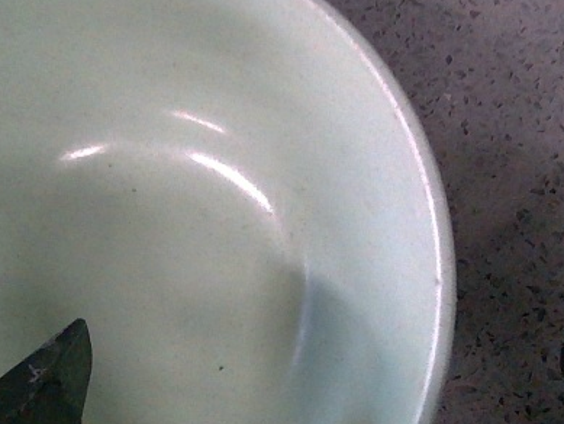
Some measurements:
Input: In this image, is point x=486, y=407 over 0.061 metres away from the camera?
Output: Yes
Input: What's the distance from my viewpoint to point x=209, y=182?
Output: 0.155 metres
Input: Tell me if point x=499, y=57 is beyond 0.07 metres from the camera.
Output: Yes
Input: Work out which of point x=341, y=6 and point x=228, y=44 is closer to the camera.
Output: Point x=228, y=44
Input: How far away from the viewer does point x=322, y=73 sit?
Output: 0.107 metres
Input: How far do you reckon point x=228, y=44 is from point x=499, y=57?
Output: 0.083 metres
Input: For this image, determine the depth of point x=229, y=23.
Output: 0.114 metres
